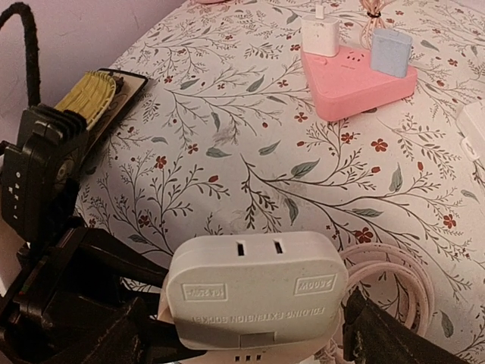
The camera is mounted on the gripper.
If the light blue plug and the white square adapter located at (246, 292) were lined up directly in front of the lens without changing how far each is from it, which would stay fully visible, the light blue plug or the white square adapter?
the white square adapter

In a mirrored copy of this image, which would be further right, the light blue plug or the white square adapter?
the white square adapter

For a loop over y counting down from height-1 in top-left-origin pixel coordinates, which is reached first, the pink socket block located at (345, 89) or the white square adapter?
the white square adapter

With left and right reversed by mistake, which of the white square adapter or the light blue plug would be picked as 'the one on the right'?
the white square adapter

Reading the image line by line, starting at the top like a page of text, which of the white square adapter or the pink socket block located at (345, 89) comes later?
the white square adapter

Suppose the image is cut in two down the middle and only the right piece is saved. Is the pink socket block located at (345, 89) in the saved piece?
yes

